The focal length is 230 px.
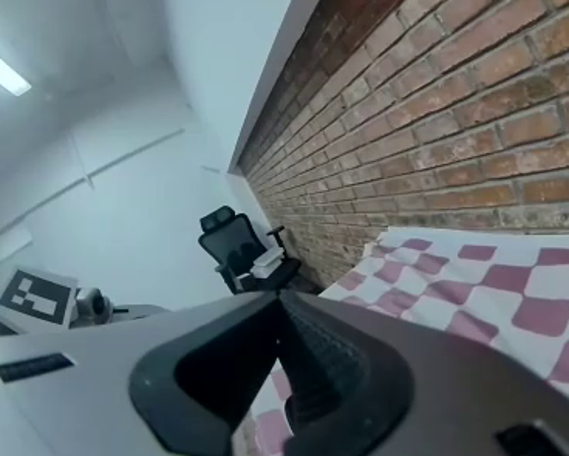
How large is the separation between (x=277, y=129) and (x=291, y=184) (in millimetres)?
373

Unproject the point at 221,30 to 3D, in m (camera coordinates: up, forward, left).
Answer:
(0.769, 0.700, 0.256)

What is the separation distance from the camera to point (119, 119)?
217.0 cm

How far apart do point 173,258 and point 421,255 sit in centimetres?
252.0

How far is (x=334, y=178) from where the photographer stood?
0.923 meters

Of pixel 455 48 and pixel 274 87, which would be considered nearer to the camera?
pixel 455 48

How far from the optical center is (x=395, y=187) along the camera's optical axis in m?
0.651

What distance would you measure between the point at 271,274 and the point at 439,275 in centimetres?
157.5

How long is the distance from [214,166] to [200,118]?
56.0 cm

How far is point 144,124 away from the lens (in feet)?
7.406

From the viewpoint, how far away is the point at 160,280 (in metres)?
2.486

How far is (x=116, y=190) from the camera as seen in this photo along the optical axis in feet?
7.428

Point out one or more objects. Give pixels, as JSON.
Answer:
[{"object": "cloth", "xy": [563, 311]}]

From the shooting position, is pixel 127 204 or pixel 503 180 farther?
pixel 127 204

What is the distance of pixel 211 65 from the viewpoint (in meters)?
1.041

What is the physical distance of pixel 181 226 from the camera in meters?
2.494

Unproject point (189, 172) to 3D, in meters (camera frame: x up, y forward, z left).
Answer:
(0.599, 2.459, 1.073)

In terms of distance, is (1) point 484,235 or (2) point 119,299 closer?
(1) point 484,235
